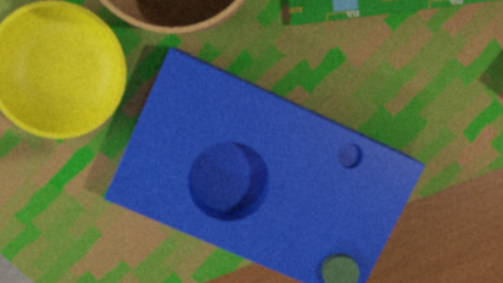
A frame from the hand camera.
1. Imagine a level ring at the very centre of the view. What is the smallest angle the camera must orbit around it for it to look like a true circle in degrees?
11
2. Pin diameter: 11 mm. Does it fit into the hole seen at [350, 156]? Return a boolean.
true
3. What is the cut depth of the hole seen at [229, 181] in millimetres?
19
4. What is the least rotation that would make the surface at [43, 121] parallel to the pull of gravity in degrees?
38
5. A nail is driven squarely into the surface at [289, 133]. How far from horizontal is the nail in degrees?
90
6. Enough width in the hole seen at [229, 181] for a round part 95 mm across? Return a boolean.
false
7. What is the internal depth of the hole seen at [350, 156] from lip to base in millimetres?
5
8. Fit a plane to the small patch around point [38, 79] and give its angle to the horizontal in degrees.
1
